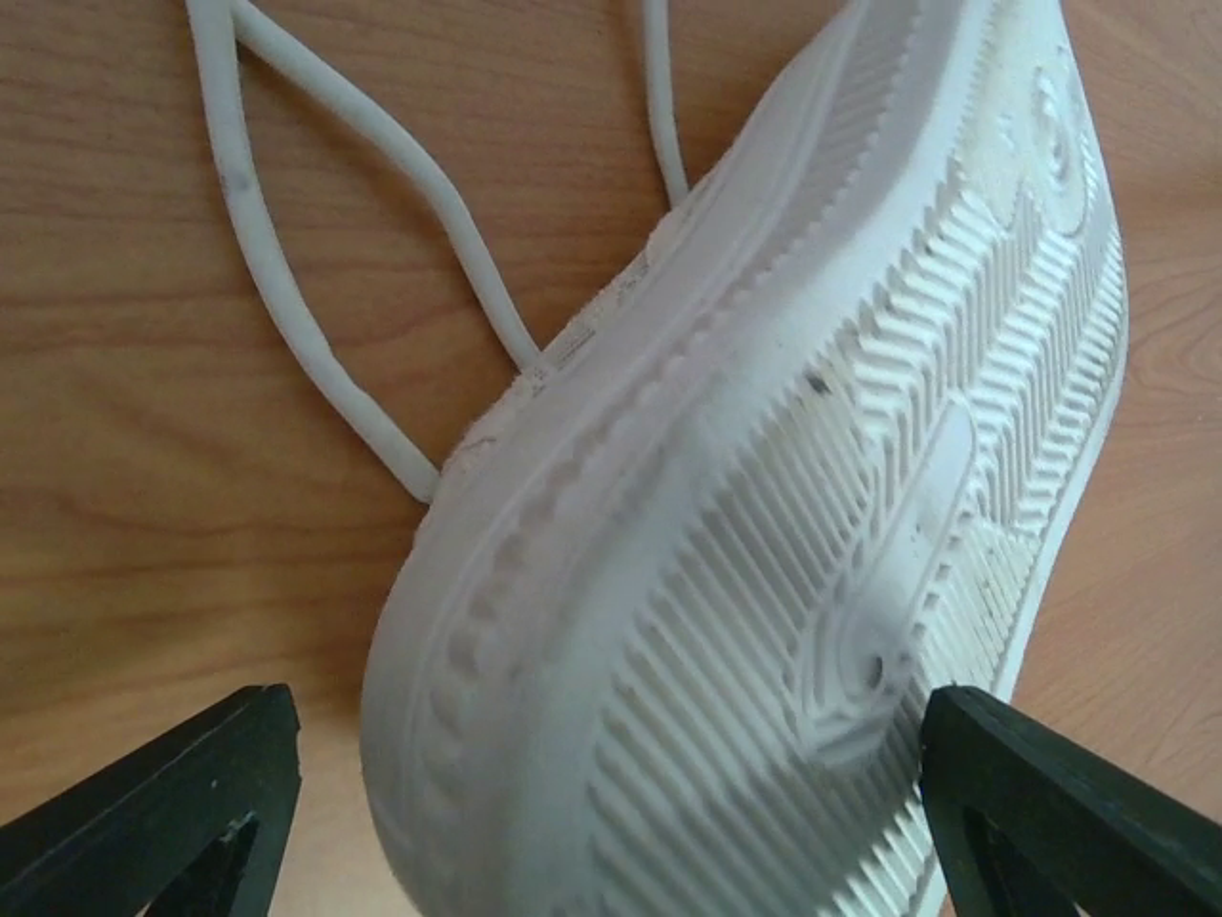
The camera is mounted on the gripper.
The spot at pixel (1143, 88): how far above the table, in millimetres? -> Its height is 0 mm.
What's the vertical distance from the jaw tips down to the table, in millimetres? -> The tips are 46 mm up.
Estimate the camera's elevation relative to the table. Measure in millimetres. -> The camera is at 120 mm.
